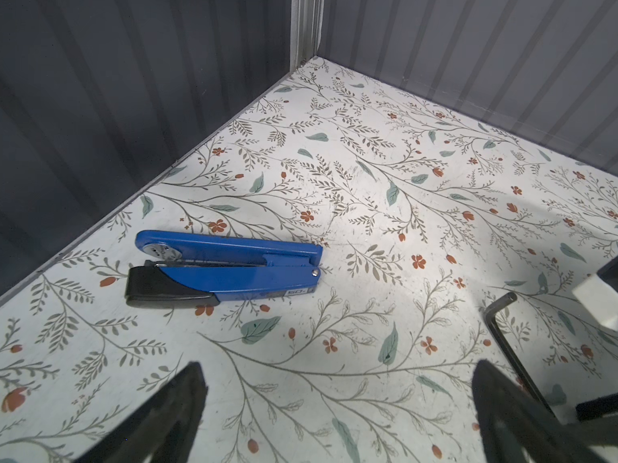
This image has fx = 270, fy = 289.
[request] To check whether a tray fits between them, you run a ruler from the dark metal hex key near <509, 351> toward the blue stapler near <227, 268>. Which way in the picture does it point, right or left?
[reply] left
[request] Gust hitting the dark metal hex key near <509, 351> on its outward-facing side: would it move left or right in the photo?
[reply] left
